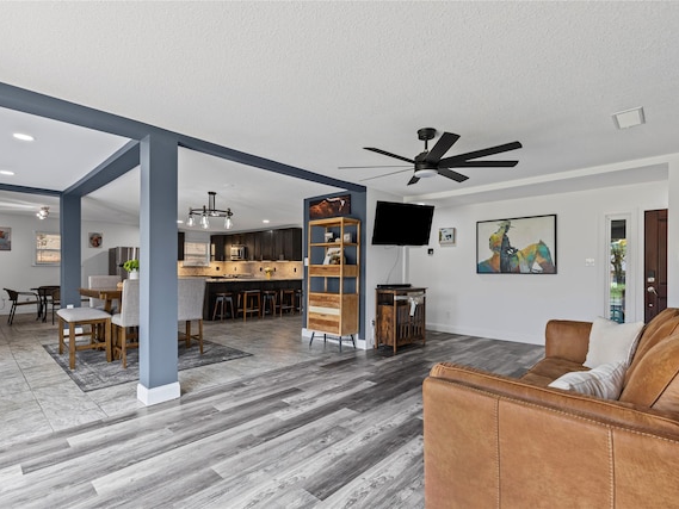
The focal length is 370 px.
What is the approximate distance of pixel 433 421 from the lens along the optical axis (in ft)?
4.67

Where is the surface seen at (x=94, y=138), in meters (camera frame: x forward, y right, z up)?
(3.51, -2.32, 1.10)

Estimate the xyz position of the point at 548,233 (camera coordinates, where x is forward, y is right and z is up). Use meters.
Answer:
(5.61, 3.13, 0.32)

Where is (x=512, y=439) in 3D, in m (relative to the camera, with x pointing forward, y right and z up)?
(1.22, 0.56, -0.60)

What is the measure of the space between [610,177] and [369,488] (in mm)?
4535

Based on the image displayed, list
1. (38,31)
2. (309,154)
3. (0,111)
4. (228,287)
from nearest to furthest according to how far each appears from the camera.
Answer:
(38,31), (0,111), (309,154), (228,287)

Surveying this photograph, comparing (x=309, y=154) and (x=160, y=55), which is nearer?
(x=160, y=55)

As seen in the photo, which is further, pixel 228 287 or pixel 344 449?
pixel 228 287

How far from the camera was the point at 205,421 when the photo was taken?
2.77 metres

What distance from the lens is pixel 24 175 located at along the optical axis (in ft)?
16.0

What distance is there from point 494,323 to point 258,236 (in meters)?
7.25

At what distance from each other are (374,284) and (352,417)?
293cm

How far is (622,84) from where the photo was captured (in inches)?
94.2

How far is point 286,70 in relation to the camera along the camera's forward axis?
226 centimetres

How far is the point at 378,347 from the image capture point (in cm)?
543

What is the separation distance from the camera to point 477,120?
9.90 feet

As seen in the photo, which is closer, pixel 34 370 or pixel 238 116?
pixel 238 116

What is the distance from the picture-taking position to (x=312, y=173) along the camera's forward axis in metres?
4.72

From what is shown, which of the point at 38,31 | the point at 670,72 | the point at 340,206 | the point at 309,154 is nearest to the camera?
the point at 38,31

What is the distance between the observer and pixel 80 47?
199 cm

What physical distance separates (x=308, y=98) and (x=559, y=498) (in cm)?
254

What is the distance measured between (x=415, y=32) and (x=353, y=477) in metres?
2.38

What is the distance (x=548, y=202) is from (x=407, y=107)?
12.7 feet
